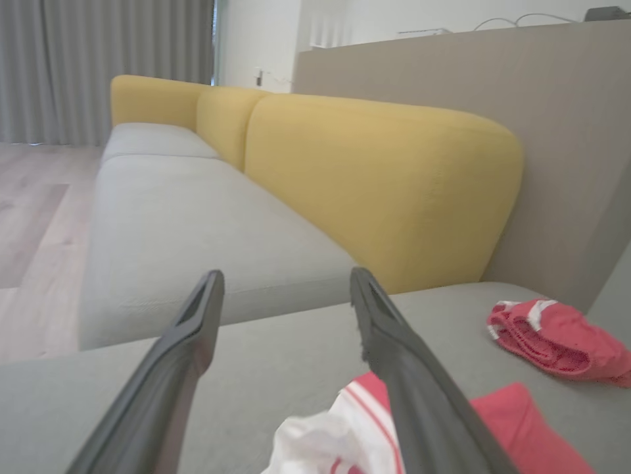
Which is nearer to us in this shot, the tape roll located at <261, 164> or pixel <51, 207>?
Not in view
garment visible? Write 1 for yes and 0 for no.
1
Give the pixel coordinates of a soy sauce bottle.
Not visible
